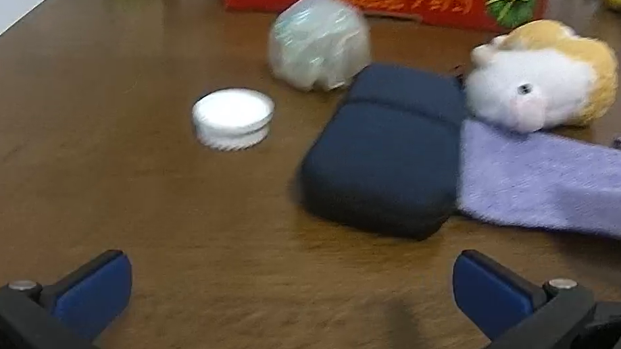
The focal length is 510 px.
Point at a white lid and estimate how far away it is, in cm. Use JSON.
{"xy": [233, 119], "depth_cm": 27.3}
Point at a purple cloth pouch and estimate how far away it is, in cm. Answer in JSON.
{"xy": [553, 187], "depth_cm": 24.6}
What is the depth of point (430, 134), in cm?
24.7
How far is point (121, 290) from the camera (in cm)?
13.0
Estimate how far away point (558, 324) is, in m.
0.08
